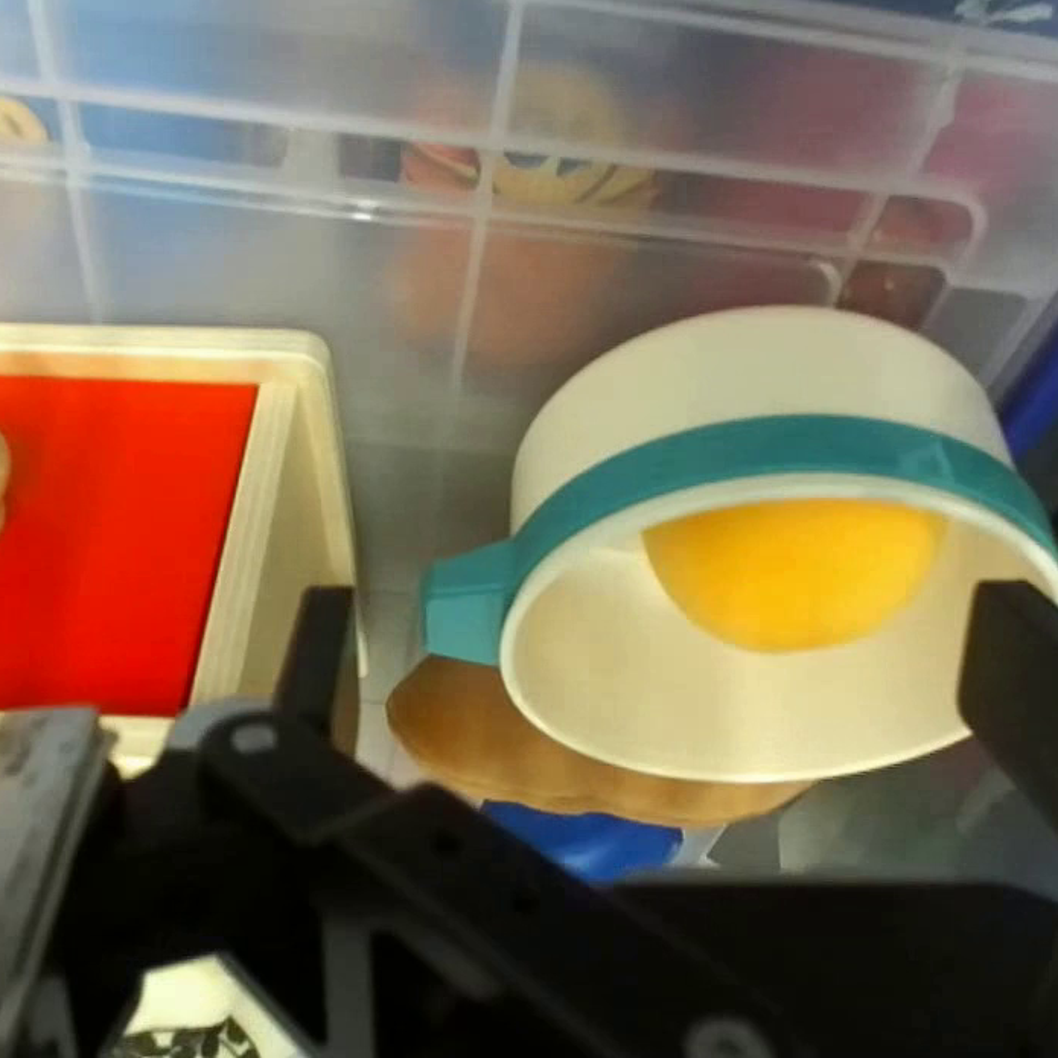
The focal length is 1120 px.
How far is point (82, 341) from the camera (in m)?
0.27
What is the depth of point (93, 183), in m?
0.24
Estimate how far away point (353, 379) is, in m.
0.28
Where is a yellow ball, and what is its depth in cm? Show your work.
Pixel: (789, 573)
Edge pixels: (663, 586), (930, 563)
Size in pixels = √((930 - 663)² + (586 - 563)²) = 268 px
Real size ≈ 5.8 cm
Distance from the camera = focal length × real size / size in pixels = 1120 × 5.8 / 268 = 24.2 cm
